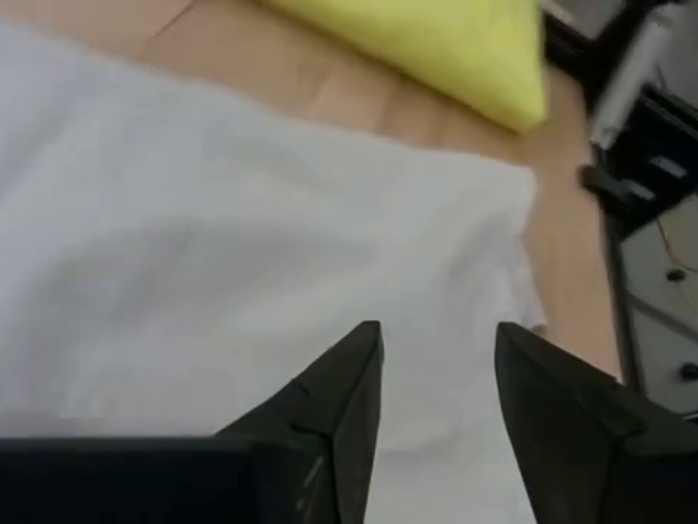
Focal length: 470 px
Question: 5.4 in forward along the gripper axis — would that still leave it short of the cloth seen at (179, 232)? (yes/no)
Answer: no

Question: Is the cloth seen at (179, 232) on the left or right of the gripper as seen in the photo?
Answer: Left!

